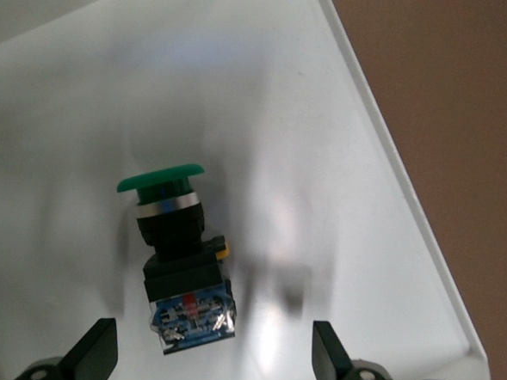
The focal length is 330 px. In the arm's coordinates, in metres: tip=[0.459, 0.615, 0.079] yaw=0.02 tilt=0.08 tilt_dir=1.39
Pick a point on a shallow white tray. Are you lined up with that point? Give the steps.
Shallow white tray: at (121, 89)
Spot straight below the gripper: (217, 328)
Gap right in the picture ≈ -0.048 m
Gap up in the picture ≈ 0.120 m
Picture right, in the arm's axes = (cos(yaw), sin(yaw)) = (cos(0.02), sin(0.02)) = (1.000, 0.020)
Picture up, in the arm's axes = (-sin(yaw), cos(yaw)) = (-0.020, 1.000)
Move = gap right × picture right + gap up × picture up = -0.048 × (1.000, 0.020) + 0.120 × (-0.020, 1.000) = (-0.050, 0.119) m
Goal = tip + move = (0.459, 0.615) + (-0.050, 0.119) = (0.409, 0.734) m
Length of the move = √((-0.050)² + 0.119²) = 0.129 m
Lined up (within 0.02 m)? 0.129 ≥ 0.02, so no
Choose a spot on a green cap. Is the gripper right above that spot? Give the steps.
Green cap: at (163, 184)
Spot straight below the gripper: (217, 328)
Gap right in the picture ≈ -0.022 m
Gap up in the picture ≈ 0.070 m
Picture right, in the arm's axes = (cos(yaw), sin(yaw)) = (cos(0.02), sin(0.02)) = (1.000, 0.020)
Picture up, in the arm's axes = (-sin(yaw), cos(yaw)) = (-0.020, 1.000)
Move = gap right × picture right + gap up × picture up = -0.022 × (1.000, 0.020) + 0.070 × (-0.020, 1.000) = (-0.023, 0.070) m
Goal = tip + move = (0.459, 0.615) + (-0.023, 0.070) = (0.436, 0.685) m
Length of the move = √((-0.023)² + 0.070²) = 0.074 m
Lined up (within 0.02 m)? 0.074 ≥ 0.02, so no
